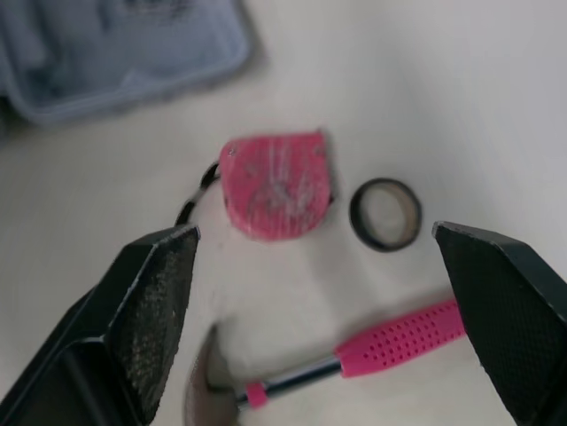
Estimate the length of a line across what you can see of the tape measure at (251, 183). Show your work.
Actual size ≈ 5.7 cm
Opposite edges: (248, 137), (256, 239)
Size in pixels = √((256 - 248)² + (239 - 137)²) = 102 px
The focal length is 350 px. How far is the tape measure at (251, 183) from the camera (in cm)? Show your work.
Depth = focal length · actual size / size in pixels = 350 · 5.7 / 102 = 19.6 cm
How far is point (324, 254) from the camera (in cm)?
19.3
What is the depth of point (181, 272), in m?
0.085
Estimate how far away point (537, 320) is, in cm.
6.1
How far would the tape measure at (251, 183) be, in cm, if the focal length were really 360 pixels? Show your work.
Depth = focal length · actual size / size in pixels = 360 · 5.7 / 102 = 20.1 cm
